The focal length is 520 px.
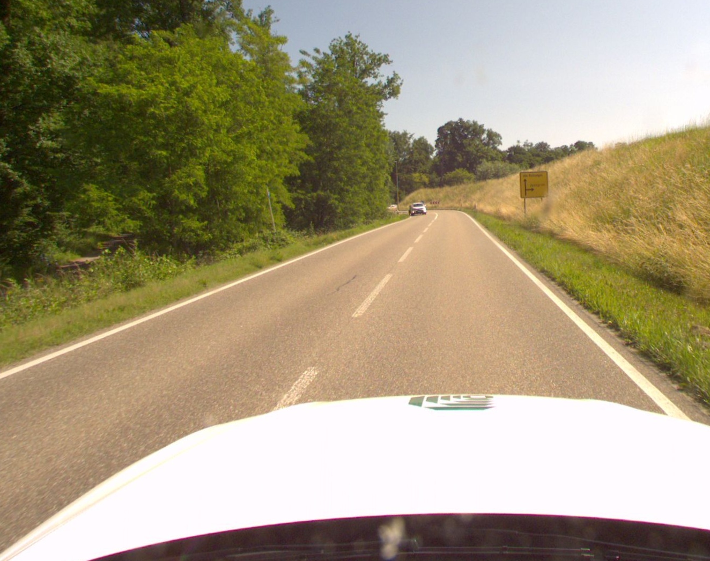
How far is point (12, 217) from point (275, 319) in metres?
22.8

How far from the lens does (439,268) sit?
36.6ft

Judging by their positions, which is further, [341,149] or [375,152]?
[375,152]

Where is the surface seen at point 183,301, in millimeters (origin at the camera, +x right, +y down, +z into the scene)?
(-2597, 267, 8919)

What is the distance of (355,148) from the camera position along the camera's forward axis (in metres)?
32.6

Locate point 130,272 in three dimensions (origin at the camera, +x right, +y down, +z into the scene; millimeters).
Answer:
(-6030, -348, 15873)

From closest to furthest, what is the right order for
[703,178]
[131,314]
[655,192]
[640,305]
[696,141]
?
[640,305] → [131,314] → [703,178] → [655,192] → [696,141]

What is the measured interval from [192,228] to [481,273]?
10.7 metres

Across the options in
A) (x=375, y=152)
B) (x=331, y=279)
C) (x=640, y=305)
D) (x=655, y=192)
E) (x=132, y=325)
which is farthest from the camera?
(x=375, y=152)

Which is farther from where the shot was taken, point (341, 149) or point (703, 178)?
point (341, 149)

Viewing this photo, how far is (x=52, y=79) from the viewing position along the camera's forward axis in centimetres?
2357

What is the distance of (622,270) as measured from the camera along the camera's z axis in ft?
31.5

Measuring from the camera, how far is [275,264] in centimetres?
1329

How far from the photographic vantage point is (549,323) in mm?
6085

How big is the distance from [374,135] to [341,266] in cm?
3142

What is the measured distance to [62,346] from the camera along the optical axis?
6.54 meters

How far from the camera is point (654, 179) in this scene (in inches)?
593

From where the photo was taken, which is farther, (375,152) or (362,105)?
(375,152)

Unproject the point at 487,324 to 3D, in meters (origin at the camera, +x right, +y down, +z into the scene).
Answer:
(1.63, 0.52, 6.23)

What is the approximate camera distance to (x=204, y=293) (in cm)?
942

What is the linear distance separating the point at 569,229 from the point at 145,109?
13215mm

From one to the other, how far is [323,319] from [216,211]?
1686 cm

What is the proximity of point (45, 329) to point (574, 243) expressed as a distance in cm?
1333
